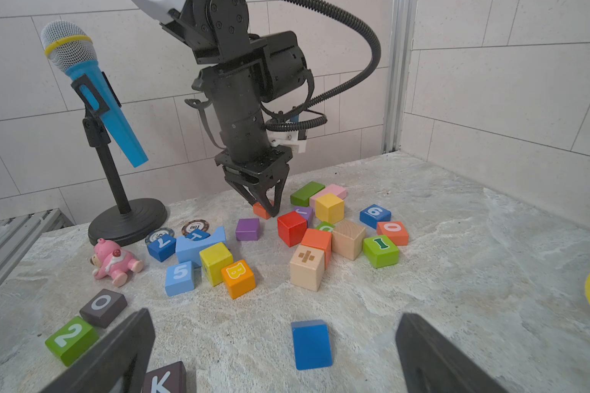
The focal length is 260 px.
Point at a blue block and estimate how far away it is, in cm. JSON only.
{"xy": [310, 345], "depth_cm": 21.9}
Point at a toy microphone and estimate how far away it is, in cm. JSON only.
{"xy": [84, 66], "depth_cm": 32.5}
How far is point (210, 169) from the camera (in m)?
0.57
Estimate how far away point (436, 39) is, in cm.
49.4
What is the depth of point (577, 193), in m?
0.34
